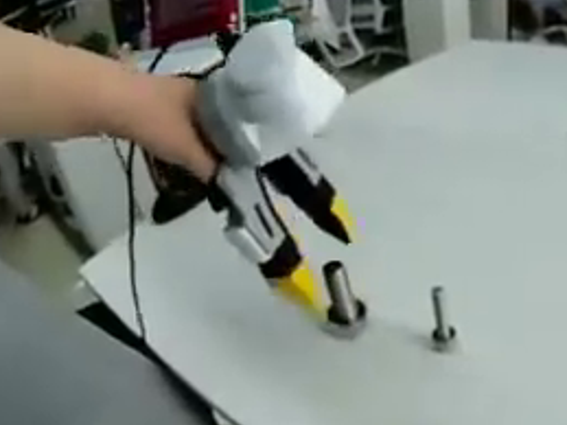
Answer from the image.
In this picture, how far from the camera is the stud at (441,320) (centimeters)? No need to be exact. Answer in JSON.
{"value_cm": 33}
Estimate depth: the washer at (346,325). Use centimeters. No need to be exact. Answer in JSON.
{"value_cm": 39}
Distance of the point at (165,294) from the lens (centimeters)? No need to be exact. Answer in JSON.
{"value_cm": 54}
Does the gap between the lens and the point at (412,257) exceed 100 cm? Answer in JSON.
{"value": false}
